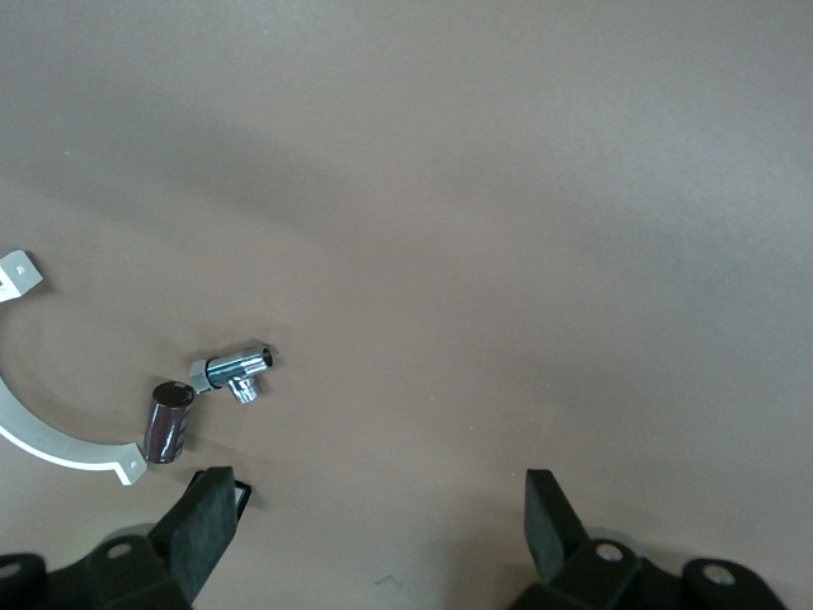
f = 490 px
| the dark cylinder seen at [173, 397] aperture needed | 2.7 cm |
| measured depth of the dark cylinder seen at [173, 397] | 37.1 cm |
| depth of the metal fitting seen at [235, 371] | 35.5 cm |
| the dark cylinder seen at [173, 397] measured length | 6.5 cm |
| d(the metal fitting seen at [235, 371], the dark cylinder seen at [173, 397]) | 5.9 cm |
